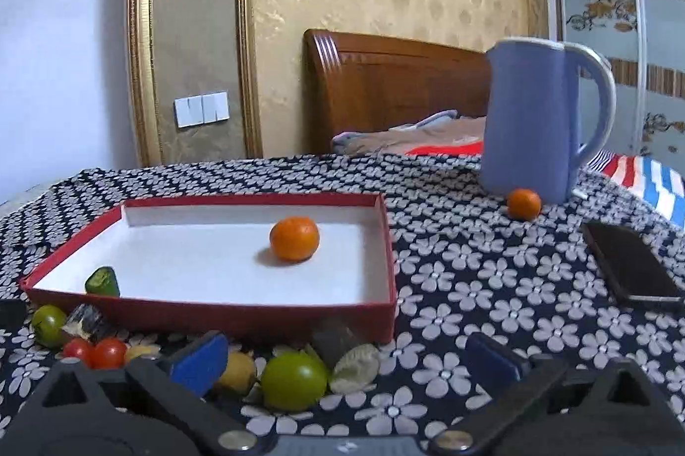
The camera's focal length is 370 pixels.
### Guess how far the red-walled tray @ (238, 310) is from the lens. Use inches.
8.8

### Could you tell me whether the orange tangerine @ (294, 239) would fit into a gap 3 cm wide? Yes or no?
no

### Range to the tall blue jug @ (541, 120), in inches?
16.9

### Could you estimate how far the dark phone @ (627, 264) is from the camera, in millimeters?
285

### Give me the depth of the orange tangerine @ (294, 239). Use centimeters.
31.5

